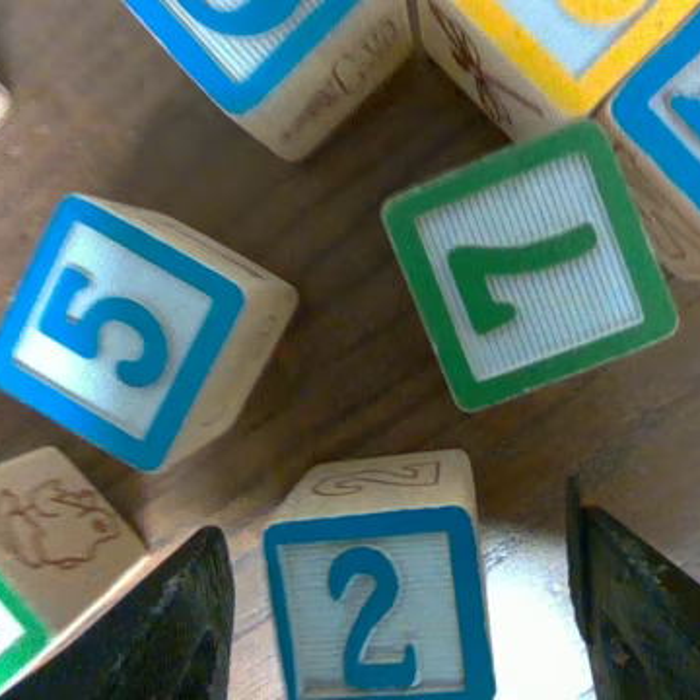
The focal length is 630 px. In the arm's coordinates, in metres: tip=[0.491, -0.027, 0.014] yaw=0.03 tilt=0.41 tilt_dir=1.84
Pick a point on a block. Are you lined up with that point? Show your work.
Block: at (368, 537)
Going straight down, the gripper lands at: (385, 578)
Gap right in the image ≈ -0.002 m
Gap up in the image ≈ 0.009 m
Image right, in the arm's axes = (cos(yaw), sin(yaw)) = (cos(0.03), sin(0.03)) = (1.000, 0.030)
Image up, in the arm's axes = (-sin(yaw), cos(yaw)) = (-0.030, 1.000)
Move = gap right × image right + gap up × image up = -0.002 × (1.000, 0.030) + 0.009 × (-0.030, 1.000) = (-0.002, 0.009) m
Goal = tip + move = (0.491, -0.027) + (-0.002, 0.009) = (0.489, -0.018) m
Length of the move = √((-0.002)² + 0.009²) = 0.009 m
Lined up (within 0.02 m)? 0.009 < 0.02, so yes
